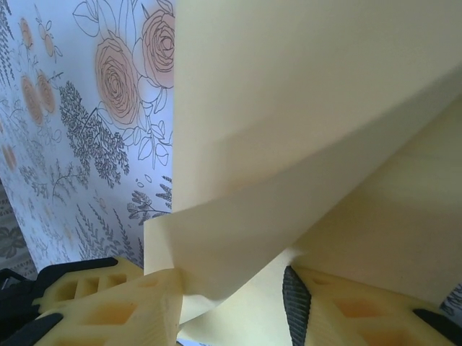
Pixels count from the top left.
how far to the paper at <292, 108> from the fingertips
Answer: 5.8 centimeters
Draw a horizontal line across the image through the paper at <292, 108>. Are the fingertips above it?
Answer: no
